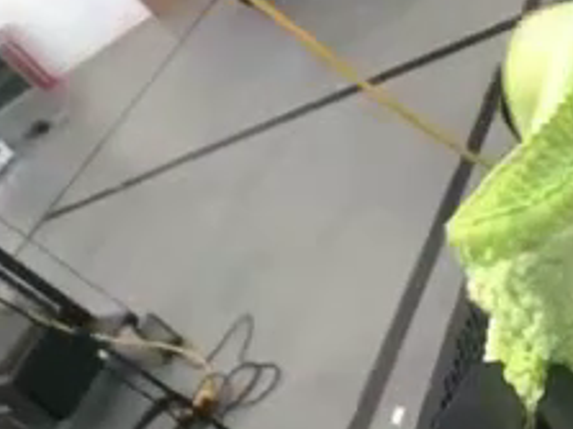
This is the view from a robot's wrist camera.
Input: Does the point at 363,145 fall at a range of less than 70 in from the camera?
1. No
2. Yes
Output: 1
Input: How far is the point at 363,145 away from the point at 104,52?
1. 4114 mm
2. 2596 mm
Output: 1
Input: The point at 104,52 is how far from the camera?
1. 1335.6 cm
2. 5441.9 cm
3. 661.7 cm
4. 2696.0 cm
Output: 3
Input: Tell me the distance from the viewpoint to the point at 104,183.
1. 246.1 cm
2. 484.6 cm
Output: 2
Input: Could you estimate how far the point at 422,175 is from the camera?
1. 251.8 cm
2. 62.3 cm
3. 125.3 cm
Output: 1
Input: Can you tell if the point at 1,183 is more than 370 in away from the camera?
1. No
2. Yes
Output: 1
